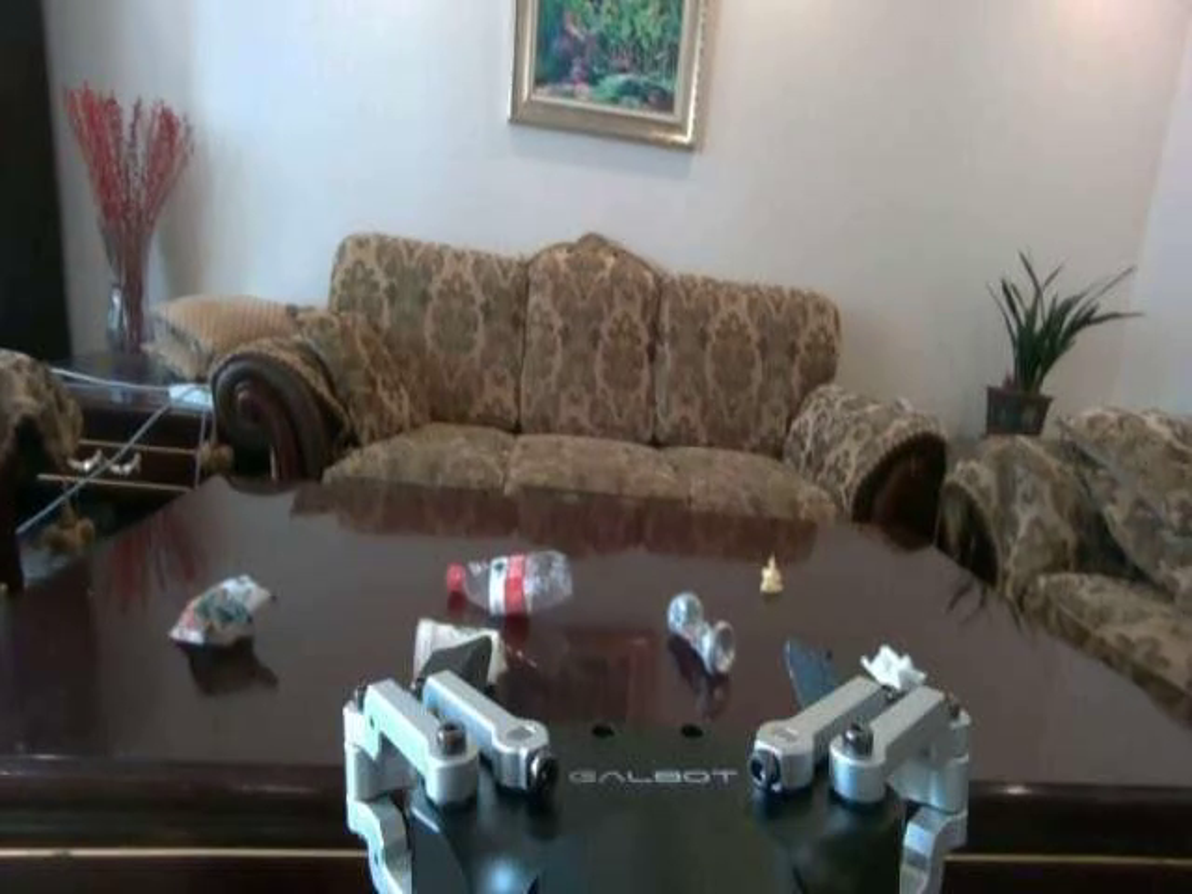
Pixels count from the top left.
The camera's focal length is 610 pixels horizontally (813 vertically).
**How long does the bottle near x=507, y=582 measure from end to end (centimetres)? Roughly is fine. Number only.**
21

